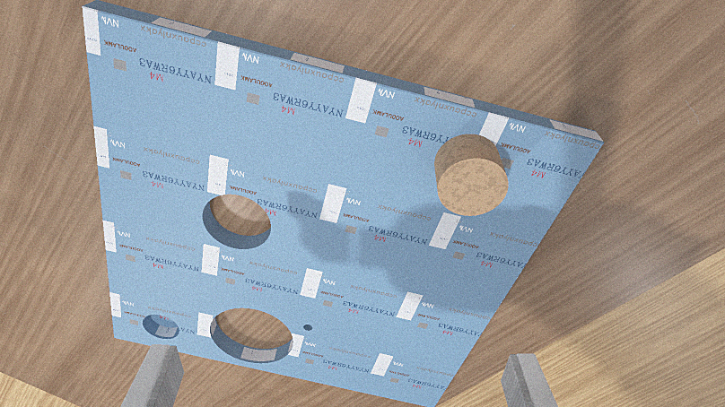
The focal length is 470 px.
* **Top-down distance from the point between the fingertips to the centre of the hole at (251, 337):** 12.6 cm
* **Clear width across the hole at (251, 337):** 4.8 cm
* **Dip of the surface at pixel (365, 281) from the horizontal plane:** 0 degrees
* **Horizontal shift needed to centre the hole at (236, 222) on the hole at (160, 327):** 9.7 cm
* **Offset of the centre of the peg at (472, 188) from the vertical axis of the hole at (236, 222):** 10.7 cm
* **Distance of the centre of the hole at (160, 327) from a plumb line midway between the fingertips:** 15.6 cm
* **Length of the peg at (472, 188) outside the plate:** 1.9 cm
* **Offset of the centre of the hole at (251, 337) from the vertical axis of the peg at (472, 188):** 15.9 cm
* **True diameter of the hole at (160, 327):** 2.1 cm
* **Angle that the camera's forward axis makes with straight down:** 36 degrees
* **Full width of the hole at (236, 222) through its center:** 3.3 cm
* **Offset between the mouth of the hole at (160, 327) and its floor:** 0.8 cm
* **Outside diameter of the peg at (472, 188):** 2.6 cm
